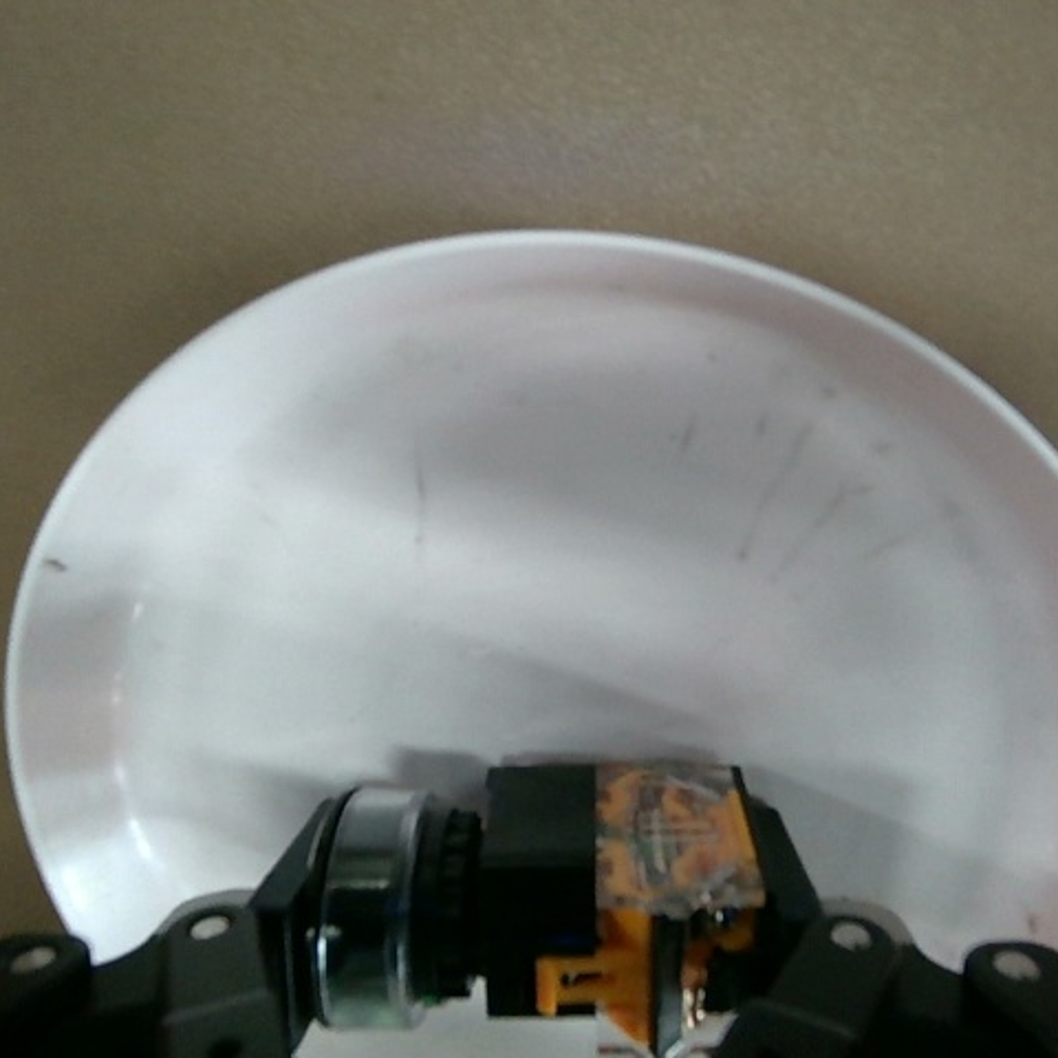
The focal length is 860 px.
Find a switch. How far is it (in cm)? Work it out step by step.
Pixel: (622, 882)
Edges: (481, 909), (818, 909)
Apparent size = 818 − 481 = 337 px
Actual size ≈ 4.7 cm
Distance = focal length × actual size ÷ apparent size = 860 × 4.7 ÷ 337 = 12.0 cm
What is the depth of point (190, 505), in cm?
13.4
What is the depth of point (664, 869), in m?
0.123
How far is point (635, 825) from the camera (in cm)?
13.1
